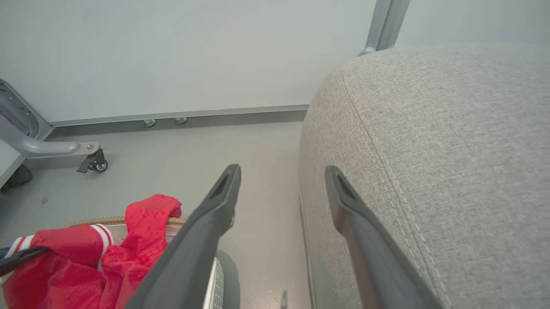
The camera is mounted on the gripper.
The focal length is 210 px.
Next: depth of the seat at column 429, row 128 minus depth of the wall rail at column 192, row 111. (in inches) Around -18.6 in.
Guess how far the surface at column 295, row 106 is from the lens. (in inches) Around 25.3 in.
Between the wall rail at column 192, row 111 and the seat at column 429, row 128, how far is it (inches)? Around 24.1 in.
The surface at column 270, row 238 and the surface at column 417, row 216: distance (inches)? Around 14.3 in.
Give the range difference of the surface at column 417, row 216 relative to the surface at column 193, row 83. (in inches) Around -17.0 in.
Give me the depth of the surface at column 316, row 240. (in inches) Around 9.3 in.
